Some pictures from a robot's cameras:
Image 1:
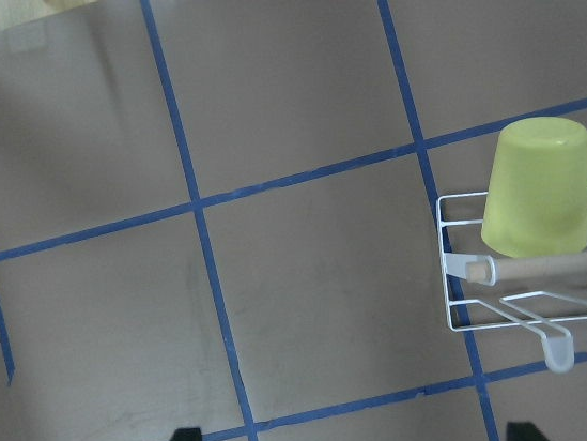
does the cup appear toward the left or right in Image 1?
right
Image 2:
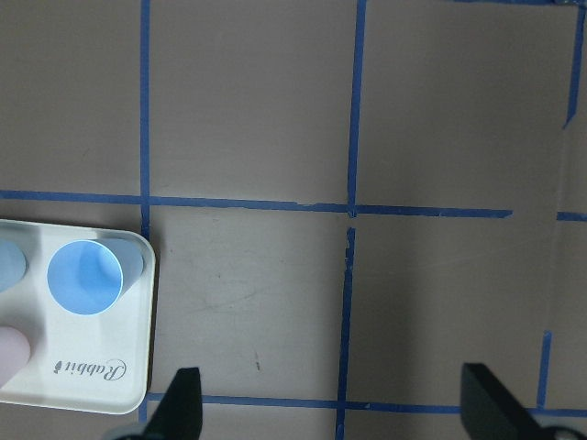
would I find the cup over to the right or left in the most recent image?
left
